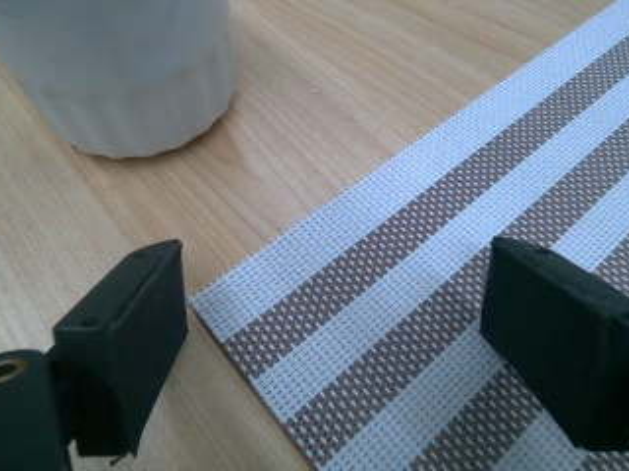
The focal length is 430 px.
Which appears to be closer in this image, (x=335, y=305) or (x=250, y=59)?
(x=335, y=305)

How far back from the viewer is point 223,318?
4.10 inches

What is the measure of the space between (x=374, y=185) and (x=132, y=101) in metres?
0.07

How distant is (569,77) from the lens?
6.03 inches

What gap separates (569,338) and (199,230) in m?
0.09

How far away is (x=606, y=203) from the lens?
127mm

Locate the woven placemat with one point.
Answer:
[490, 244]

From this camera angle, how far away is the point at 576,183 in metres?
0.13

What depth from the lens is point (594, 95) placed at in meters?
0.15

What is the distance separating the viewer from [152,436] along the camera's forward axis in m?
0.09

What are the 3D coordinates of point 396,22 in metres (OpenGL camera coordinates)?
(0.032, 0.083, -0.166)

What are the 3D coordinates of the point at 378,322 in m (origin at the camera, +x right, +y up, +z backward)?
(0.016, -0.022, -0.106)

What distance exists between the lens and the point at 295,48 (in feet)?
0.51

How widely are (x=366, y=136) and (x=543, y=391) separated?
0.09 m

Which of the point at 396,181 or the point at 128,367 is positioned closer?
the point at 128,367

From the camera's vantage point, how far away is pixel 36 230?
11.5 cm

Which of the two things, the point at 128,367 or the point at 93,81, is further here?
the point at 93,81

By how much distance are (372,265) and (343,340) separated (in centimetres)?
2.2
